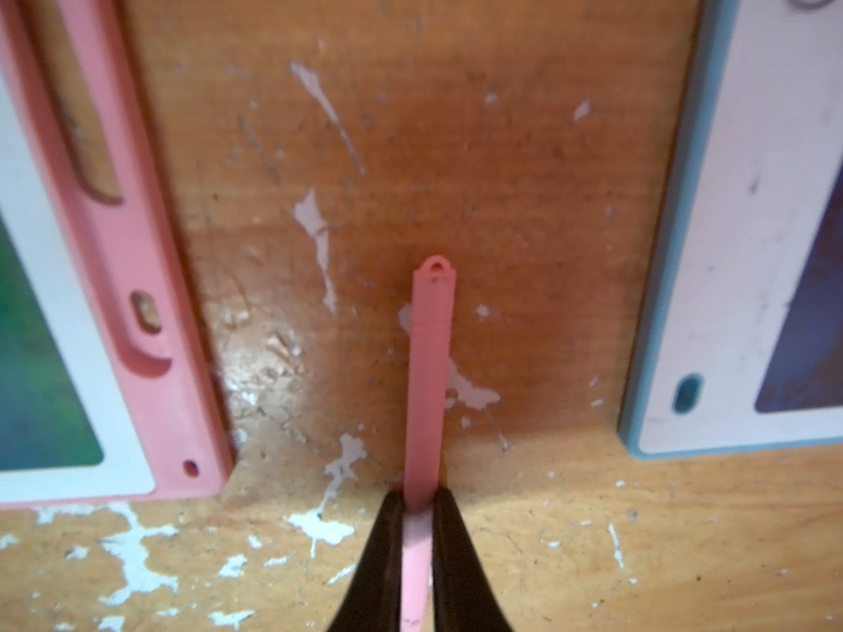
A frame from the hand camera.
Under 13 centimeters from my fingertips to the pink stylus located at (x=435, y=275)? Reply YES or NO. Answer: YES
